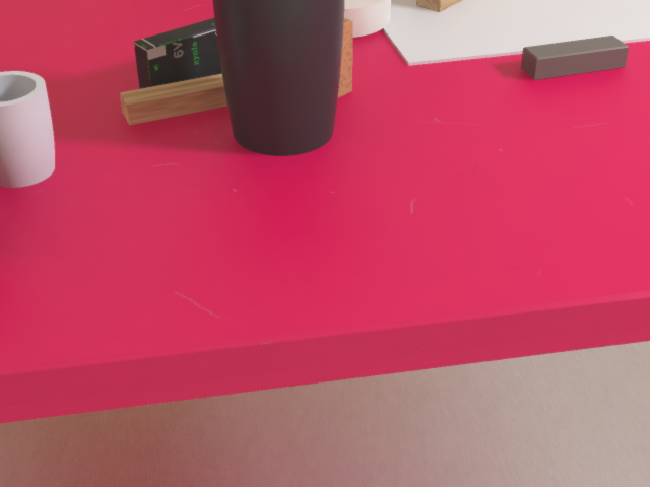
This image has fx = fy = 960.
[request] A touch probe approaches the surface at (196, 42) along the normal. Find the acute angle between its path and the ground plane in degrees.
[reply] 0°
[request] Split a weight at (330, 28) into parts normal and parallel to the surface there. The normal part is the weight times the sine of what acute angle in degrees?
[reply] 3°
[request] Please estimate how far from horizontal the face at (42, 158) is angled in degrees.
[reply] 84°
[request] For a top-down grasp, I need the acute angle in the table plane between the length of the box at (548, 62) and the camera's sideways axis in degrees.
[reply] 17°
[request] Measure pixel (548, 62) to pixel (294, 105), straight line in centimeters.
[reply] 17.2 cm
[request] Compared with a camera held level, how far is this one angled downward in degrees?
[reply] 35°
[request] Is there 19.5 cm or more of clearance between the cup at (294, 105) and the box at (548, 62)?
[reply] No
